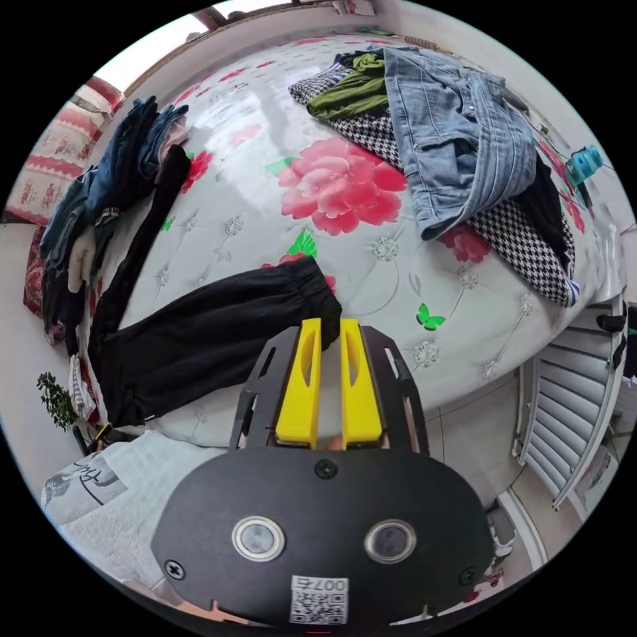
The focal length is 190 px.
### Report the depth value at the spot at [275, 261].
around 23.3 centimeters

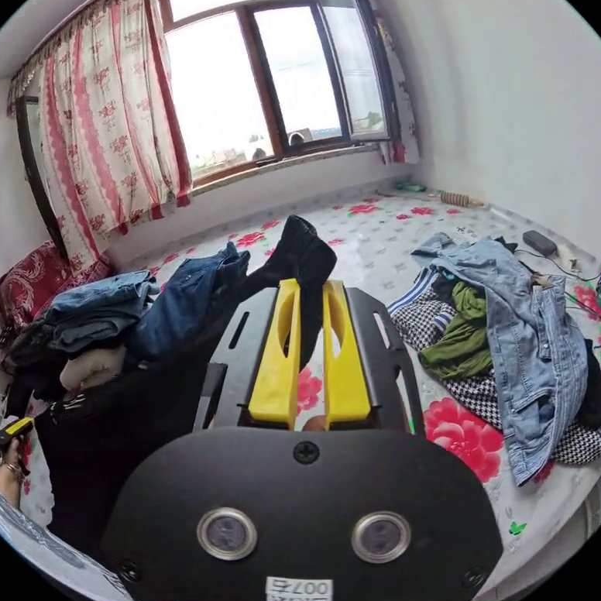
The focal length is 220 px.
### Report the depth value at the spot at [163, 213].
around 128.4 centimeters

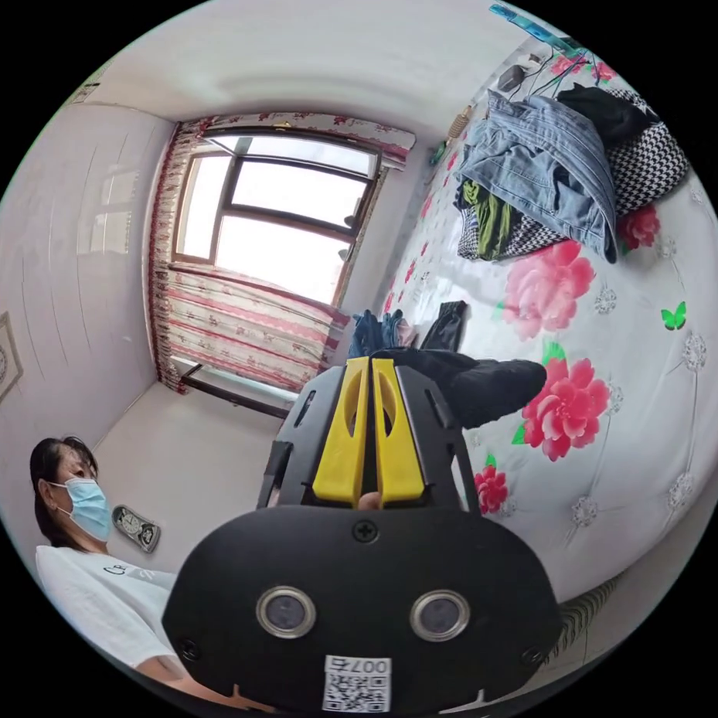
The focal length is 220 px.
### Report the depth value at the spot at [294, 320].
around 188.2 centimeters

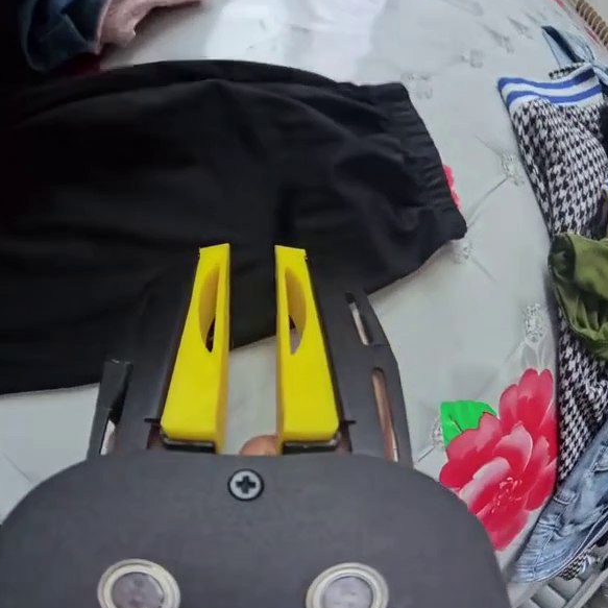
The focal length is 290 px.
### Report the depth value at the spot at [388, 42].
around 19.9 centimeters

